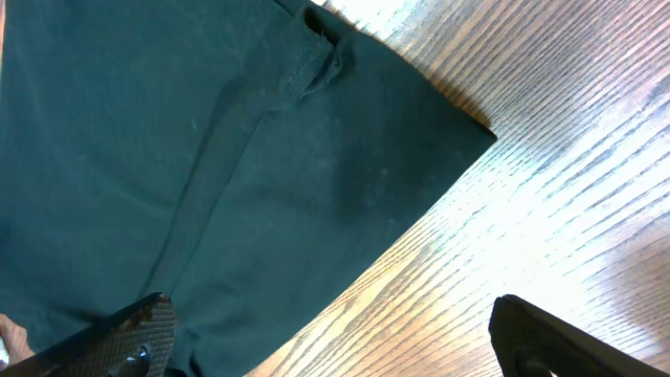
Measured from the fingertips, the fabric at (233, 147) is 165 mm away.
